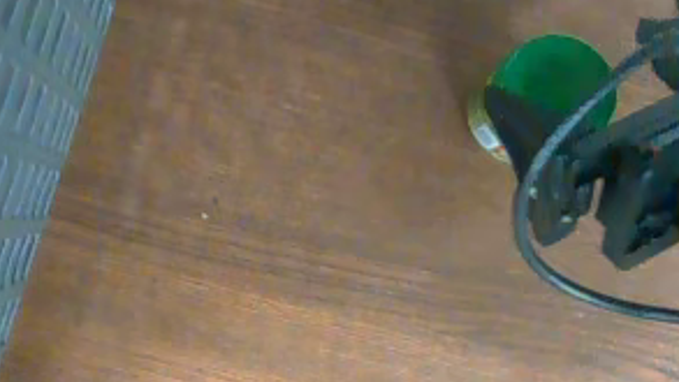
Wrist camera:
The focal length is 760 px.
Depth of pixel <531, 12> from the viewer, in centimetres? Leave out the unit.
51.2
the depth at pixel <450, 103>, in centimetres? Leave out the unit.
50.3
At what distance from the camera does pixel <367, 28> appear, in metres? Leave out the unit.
0.503
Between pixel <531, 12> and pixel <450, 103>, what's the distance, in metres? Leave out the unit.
0.087
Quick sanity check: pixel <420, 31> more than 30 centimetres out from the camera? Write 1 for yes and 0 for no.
1
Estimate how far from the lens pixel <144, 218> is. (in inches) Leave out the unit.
19.0
